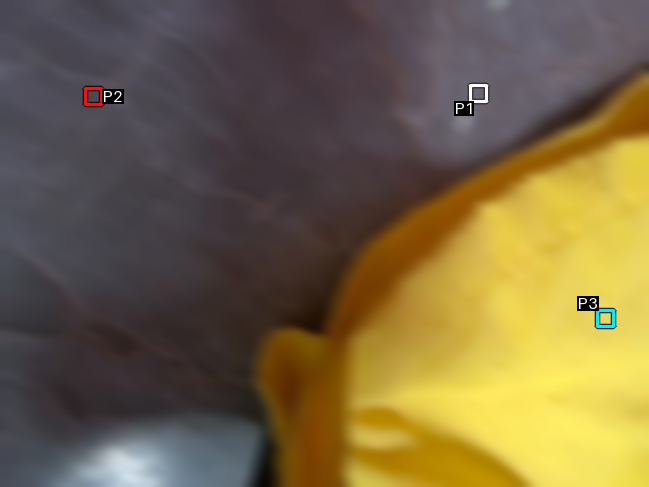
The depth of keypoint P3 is one hundred forty-eight millimetres.
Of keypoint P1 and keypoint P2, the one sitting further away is keypoint P1.
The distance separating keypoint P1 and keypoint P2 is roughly ninety-two millimetres.
